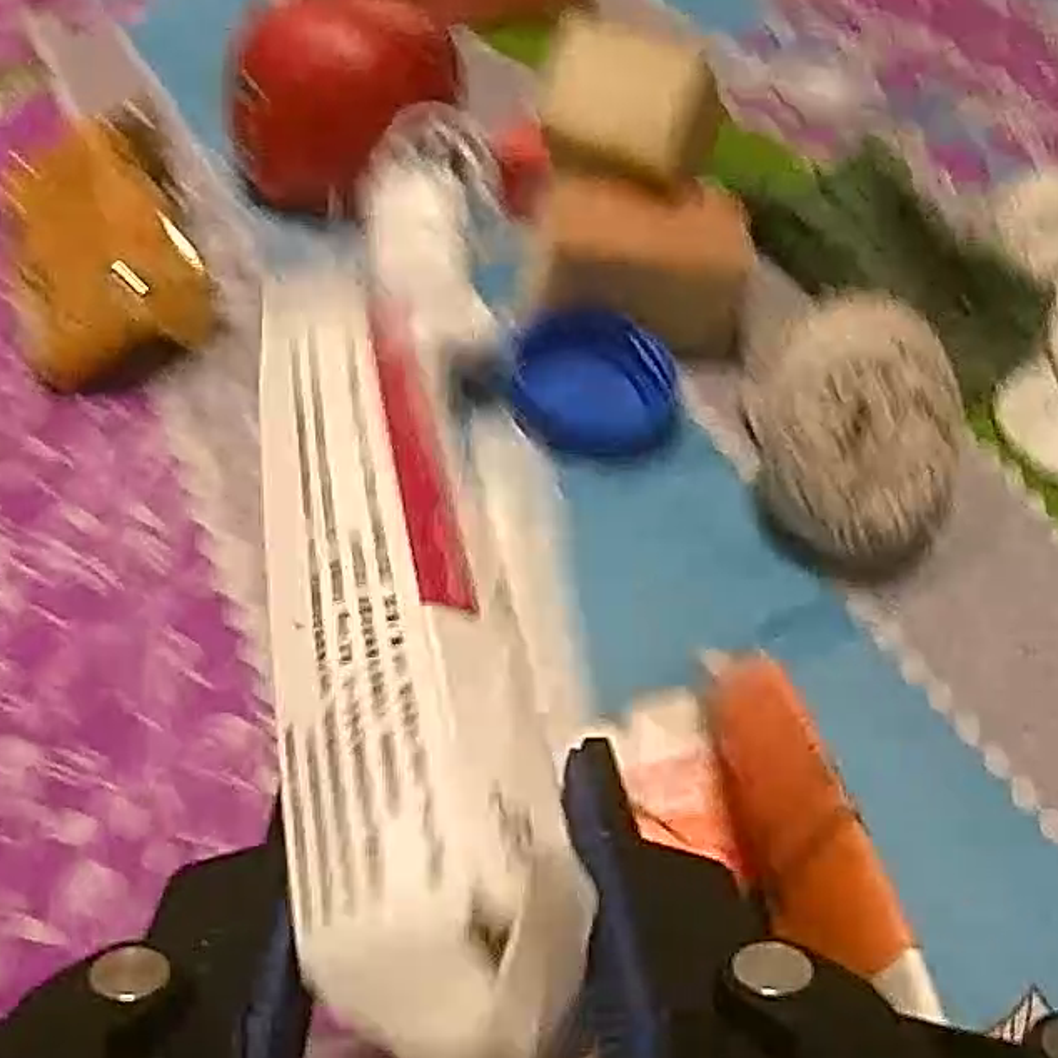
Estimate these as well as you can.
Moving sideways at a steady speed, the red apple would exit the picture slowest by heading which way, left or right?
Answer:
right
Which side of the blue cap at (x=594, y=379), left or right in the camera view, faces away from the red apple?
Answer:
right
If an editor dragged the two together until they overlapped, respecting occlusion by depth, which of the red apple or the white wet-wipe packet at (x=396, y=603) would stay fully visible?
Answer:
the white wet-wipe packet
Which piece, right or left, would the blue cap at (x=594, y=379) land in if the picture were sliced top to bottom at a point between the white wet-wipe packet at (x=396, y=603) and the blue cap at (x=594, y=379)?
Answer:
right
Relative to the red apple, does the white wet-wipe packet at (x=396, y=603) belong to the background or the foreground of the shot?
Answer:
the foreground
